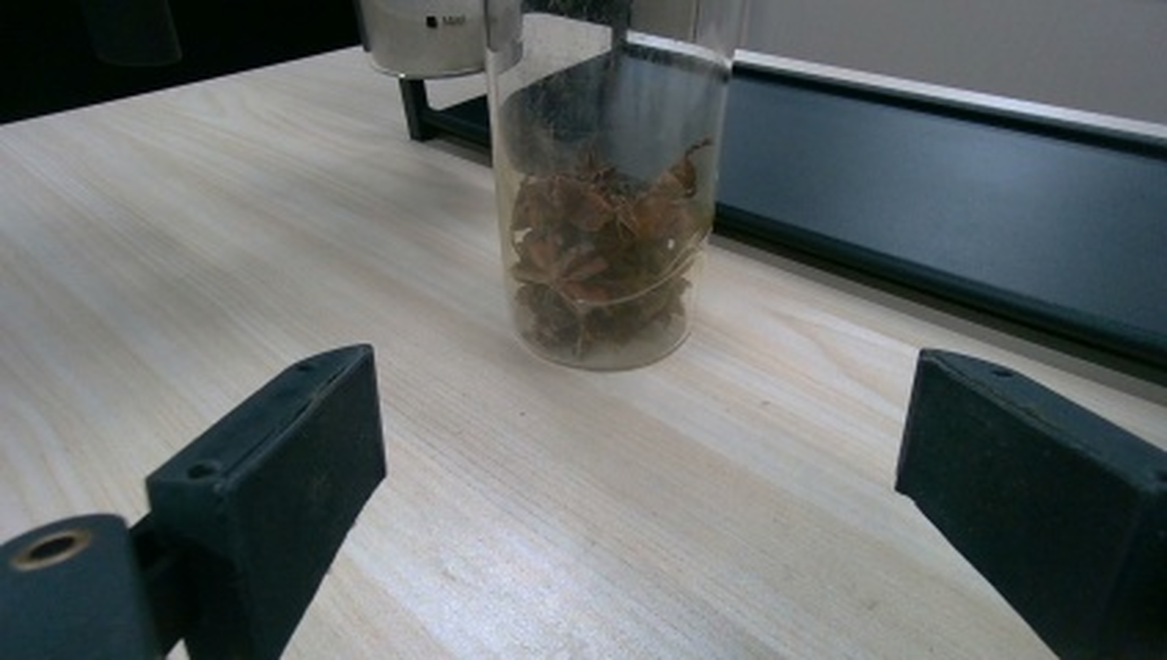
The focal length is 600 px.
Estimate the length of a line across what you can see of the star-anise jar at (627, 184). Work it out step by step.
Actual size ≈ 6.1 cm
Edges: (496, 184), (714, 184)
Size in the image = 714 − 496 = 218 px
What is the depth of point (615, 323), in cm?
17.8
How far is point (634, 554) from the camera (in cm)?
13.9
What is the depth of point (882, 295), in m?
0.221
